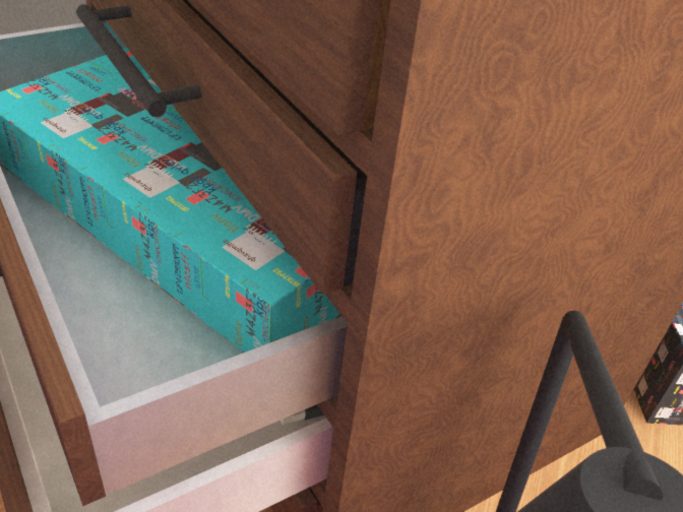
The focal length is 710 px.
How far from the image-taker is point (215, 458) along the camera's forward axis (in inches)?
19.29

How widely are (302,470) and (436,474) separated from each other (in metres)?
0.110

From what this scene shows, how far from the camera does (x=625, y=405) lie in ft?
2.307

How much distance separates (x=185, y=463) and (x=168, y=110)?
264 millimetres

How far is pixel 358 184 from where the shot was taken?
32.9cm

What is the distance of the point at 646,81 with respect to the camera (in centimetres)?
34.6

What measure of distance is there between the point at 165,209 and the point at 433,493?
0.290 m

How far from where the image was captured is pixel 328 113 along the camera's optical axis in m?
0.296

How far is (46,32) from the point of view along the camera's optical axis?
0.626m

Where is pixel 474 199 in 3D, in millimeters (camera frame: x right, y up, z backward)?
(61, 26, -330)

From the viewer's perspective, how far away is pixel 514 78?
292 mm

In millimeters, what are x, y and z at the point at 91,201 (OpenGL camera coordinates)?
(-173, 38, -485)

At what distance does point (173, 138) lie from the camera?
1.688 feet

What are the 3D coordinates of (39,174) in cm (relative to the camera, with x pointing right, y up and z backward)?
(-22.7, 6.1, -52.4)

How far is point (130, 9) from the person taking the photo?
503mm

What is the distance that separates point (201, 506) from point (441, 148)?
0.266 meters
